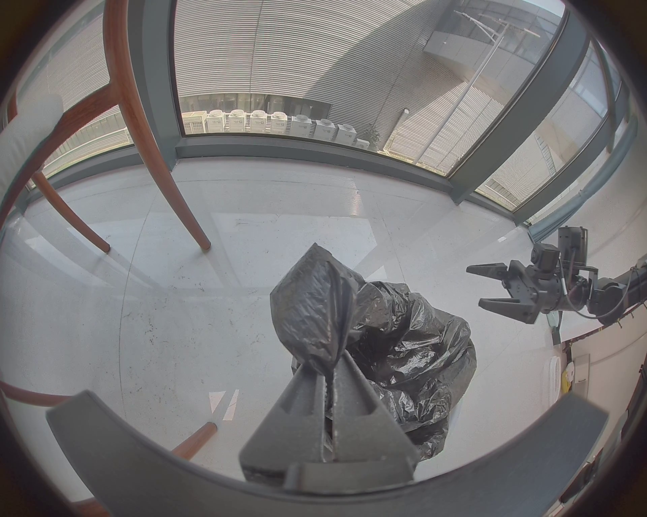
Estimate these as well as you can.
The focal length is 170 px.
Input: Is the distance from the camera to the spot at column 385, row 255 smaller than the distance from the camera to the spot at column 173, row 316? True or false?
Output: false
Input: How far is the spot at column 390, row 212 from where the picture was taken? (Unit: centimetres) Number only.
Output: 62
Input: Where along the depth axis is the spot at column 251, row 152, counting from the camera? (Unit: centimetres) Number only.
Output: 52
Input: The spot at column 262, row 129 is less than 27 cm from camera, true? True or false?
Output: false
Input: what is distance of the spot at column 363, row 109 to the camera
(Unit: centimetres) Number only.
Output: 52
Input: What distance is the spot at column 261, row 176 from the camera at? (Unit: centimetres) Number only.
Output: 52
